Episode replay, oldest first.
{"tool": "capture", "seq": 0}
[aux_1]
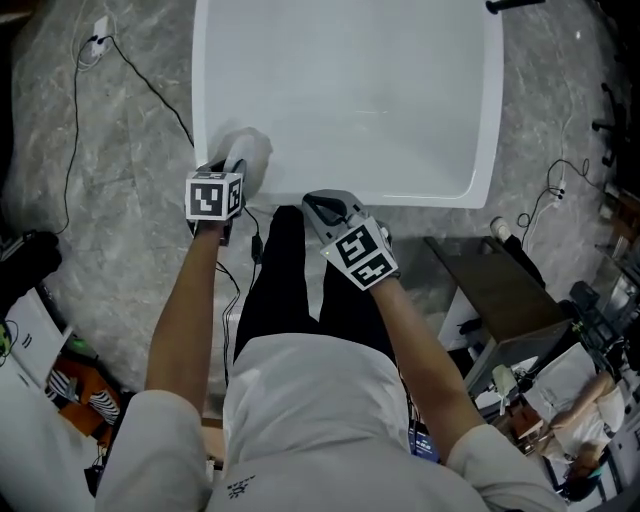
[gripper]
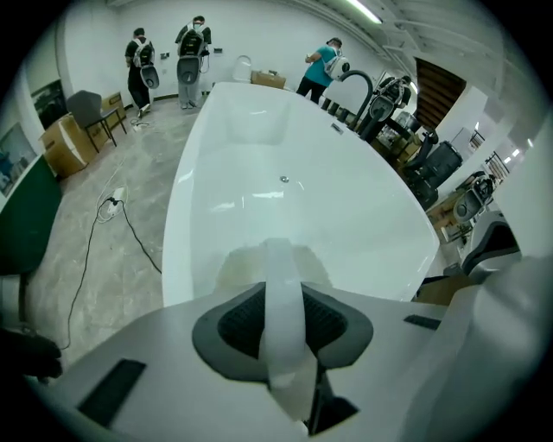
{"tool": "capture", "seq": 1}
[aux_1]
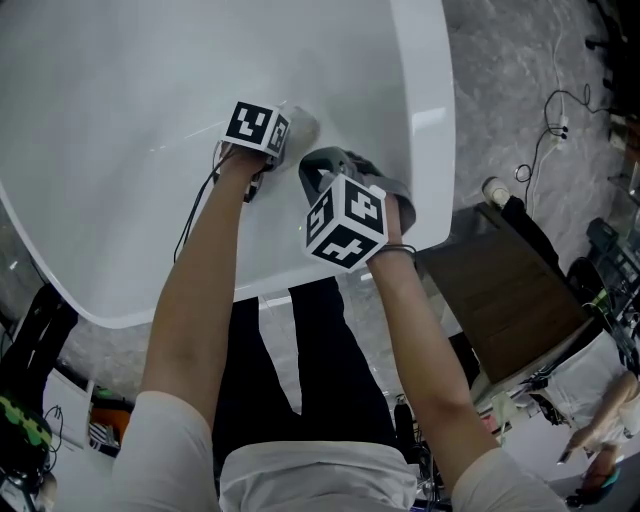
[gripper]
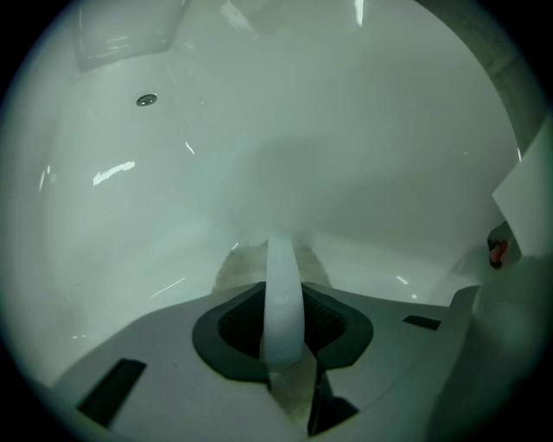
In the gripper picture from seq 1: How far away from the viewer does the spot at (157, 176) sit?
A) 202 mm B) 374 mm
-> A) 202 mm
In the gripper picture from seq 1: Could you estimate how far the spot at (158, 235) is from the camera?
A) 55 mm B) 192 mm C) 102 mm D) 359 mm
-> B) 192 mm
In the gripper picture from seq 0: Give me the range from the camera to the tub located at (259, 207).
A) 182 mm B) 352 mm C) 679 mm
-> C) 679 mm
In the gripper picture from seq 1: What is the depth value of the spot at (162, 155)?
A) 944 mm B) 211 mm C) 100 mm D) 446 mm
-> B) 211 mm
